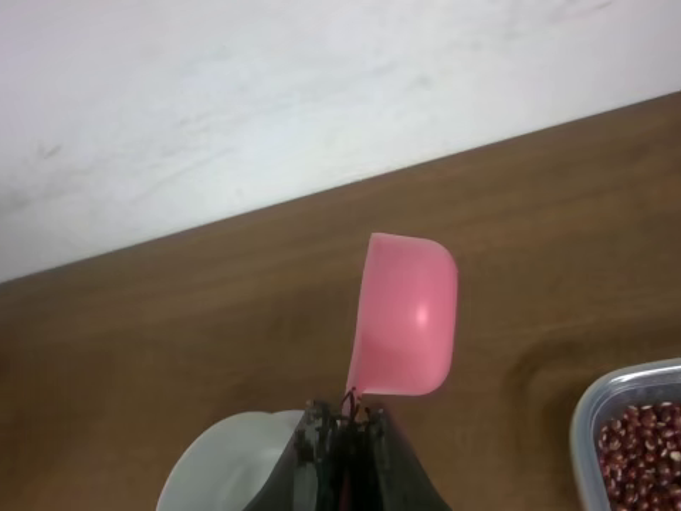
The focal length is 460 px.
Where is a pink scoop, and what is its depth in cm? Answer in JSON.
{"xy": [407, 297], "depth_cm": 10.1}
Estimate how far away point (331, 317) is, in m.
0.46
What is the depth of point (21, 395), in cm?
57.4
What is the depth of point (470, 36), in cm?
43.1
